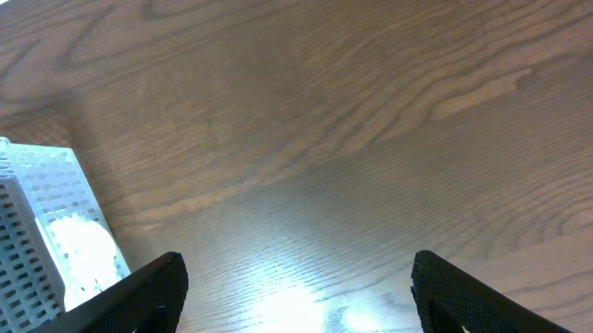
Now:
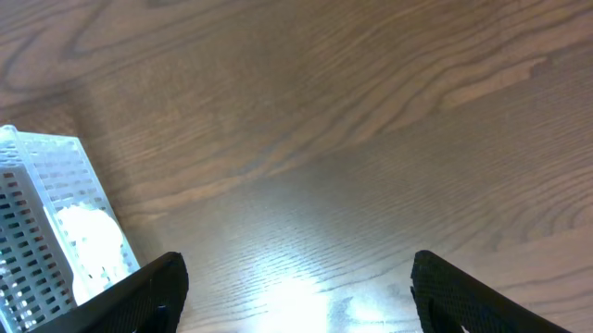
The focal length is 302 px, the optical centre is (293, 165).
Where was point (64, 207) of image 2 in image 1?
[57, 219]
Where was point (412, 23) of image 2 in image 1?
[403, 36]
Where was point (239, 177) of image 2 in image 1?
[234, 187]
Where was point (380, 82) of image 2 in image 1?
[372, 93]
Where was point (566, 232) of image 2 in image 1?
[555, 239]
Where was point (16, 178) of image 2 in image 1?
[7, 189]
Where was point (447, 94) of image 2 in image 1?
[438, 105]
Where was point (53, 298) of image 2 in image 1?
[44, 311]
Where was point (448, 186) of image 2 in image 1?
[440, 195]
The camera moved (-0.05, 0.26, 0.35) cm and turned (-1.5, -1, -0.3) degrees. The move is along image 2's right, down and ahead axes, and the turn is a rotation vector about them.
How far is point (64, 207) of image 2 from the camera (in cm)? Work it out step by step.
Match in image 1: (57, 219)
Lens distortion: small
With the camera's turn undone = (57, 219) rotated by (1.5, 1, 0.3) degrees = (66, 209)
Parallax in x = 66 − 64 = 2 px, too small to triangulate
Depth ≈ 33.0 cm
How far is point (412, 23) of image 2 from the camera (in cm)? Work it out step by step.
Match in image 1: (403, 36)
Lens distortion: small
With the camera's turn undone = (403, 36) rotated by (1.5, 1, 0.3) degrees = (411, 26)
Parallax in y = 26 − 23 = 3 px, too small to triangulate
Depth ≈ 34.2 cm
